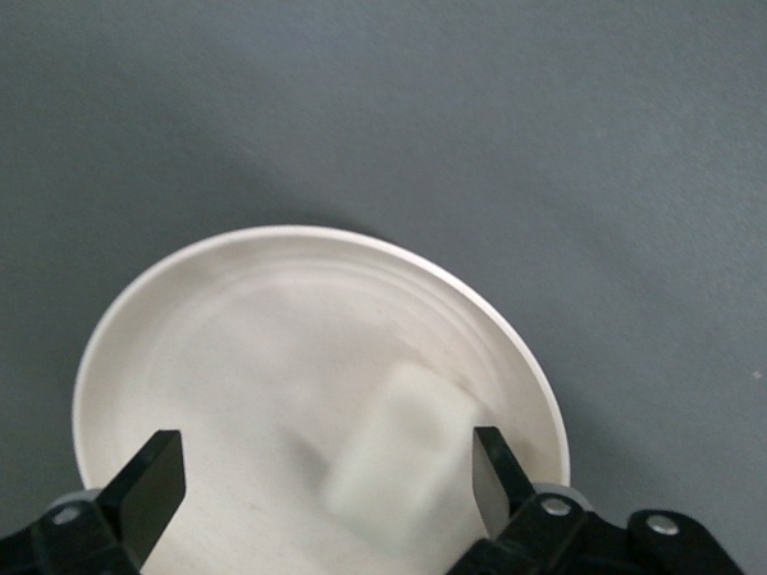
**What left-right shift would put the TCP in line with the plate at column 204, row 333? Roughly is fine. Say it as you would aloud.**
Left: six centimetres

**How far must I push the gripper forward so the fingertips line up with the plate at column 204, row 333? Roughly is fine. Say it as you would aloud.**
Five centimetres

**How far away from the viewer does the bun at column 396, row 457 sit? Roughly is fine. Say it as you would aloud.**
Twenty-two centimetres

